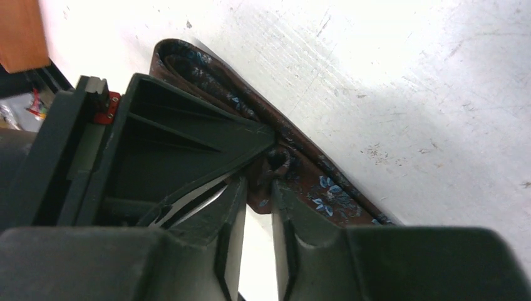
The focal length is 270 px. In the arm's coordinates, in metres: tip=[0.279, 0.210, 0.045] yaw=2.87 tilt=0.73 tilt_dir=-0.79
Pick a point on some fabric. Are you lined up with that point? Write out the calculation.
Fabric: at (185, 66)
Going straight down, the gripper lands at: (274, 170)
Error right in the picture ≈ -0.071 m
Error up in the picture ≈ 0.050 m
Picture right, in the arm's axes = (cos(yaw), sin(yaw)) = (cos(2.87), sin(2.87)) = (-0.963, 0.268)
Picture up, in the arm's axes = (-sin(yaw), cos(yaw)) = (-0.268, -0.963)
Move = error right * picture right + error up * picture up = -0.071 * (-0.963, 0.268) + 0.050 * (-0.268, -0.963) = (0.055, -0.067) m
Goal = tip + move = (0.279, 0.210) + (0.055, -0.067) = (0.334, 0.143) m
Length of the move = sqrt(0.055^2 + (-0.067)^2) = 0.087 m
Lined up (within 0.02 m)? 0.087 >= 0.02, so no
